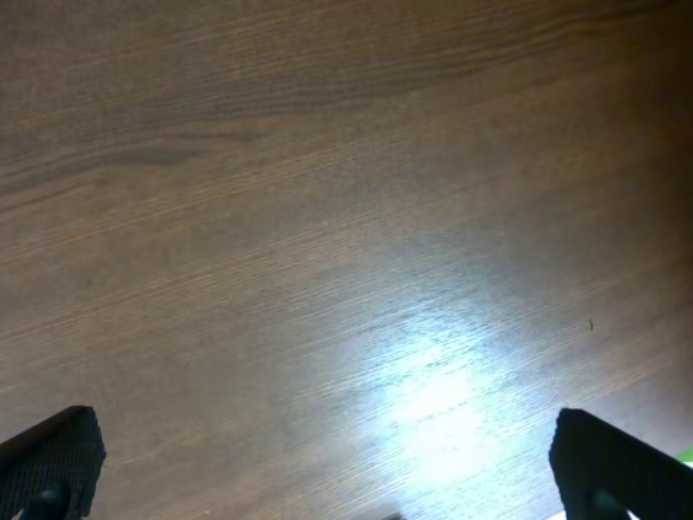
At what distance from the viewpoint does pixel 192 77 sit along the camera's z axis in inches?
11.40

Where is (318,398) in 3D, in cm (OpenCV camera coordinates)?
(-2.1, 10.2, 34.6)

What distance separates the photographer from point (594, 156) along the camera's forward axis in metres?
0.387

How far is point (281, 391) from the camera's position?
33.7cm

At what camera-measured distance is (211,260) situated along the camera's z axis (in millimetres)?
309

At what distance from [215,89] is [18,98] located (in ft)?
0.375

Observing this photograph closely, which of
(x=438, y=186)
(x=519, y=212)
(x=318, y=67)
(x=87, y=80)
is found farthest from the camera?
(x=519, y=212)

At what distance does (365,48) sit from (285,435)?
0.278m

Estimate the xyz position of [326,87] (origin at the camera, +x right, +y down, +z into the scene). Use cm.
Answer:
(-1.4, -11.5, 31.5)

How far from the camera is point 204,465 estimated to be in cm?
32.9

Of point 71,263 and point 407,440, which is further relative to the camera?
point 407,440

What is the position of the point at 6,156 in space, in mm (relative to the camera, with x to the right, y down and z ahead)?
(-201, -62, 266)

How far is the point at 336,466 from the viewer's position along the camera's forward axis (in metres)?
0.359

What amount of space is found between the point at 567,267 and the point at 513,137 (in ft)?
0.386

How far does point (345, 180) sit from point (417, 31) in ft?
0.378

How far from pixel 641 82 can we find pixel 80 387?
1.571ft

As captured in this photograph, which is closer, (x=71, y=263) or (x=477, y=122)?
(x=71, y=263)

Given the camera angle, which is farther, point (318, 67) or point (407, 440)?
point (407, 440)

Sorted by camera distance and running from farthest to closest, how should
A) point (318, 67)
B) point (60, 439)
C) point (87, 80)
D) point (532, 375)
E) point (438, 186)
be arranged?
point (532, 375)
point (438, 186)
point (318, 67)
point (87, 80)
point (60, 439)

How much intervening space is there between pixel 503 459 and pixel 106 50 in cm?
42.4

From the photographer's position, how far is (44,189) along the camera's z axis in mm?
275

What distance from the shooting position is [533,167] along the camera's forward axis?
371 millimetres

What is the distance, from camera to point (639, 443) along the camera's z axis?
7.7 cm
